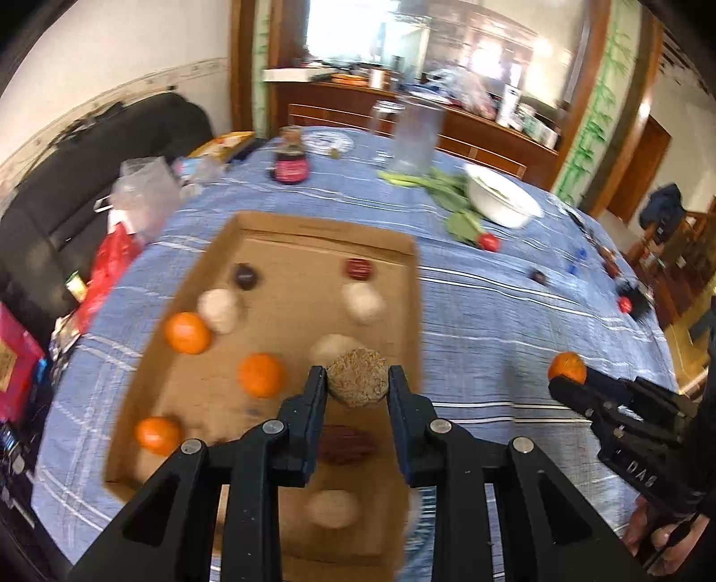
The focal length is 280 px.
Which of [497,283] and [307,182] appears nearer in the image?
[497,283]

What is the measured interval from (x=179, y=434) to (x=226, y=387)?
55mm

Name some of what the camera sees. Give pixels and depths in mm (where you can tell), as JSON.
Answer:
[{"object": "shallow cardboard tray", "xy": [405, 250], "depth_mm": 284}, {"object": "black sofa", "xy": [49, 188]}, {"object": "round brown grainy fruit", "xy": [356, 378], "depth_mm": 113}]

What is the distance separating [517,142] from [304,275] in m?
0.934

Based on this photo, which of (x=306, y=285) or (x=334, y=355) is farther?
(x=306, y=285)

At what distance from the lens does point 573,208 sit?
0.546m

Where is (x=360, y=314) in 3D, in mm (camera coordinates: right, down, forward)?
(2, 11, 231)

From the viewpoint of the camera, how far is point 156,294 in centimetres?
23.2

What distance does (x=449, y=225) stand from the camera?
1.196ft

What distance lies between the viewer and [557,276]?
12.98 inches

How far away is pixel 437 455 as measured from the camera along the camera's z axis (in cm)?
6.9

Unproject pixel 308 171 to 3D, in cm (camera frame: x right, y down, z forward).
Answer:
(-7.7, -20.7, 40.0)

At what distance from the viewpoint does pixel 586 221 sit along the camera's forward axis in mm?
511

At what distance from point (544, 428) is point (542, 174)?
978 millimetres

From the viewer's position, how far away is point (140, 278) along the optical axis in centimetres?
23.9

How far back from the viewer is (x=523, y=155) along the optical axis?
752 mm

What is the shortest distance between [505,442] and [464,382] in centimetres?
6.8

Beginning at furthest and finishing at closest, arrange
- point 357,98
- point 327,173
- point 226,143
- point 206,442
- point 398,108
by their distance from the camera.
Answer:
point 226,143, point 357,98, point 327,173, point 398,108, point 206,442
